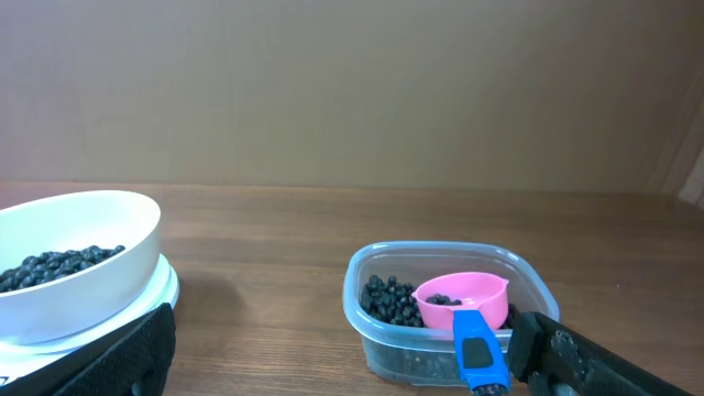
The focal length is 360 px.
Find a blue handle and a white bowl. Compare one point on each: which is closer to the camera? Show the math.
Blue handle: at (477, 348), depth ≈ 20.5 cm
White bowl: at (106, 219), depth ≈ 37.4 cm
Depths: 20.5 < 37.4
Closer: blue handle
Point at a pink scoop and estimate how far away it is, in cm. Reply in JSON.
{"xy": [475, 287], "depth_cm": 32.2}
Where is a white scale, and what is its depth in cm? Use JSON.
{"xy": [23, 358], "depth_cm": 27.0}
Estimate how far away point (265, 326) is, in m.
0.340
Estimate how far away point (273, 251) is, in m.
0.454
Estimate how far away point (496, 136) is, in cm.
58.9
